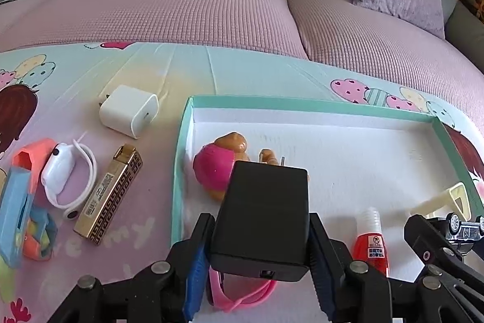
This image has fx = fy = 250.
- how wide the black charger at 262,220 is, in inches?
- approximately 1.5 in
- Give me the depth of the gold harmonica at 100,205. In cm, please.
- approximately 15.0 cm
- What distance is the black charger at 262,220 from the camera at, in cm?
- approximately 10.4 cm
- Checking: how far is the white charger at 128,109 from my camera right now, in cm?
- approximately 19.8 cm
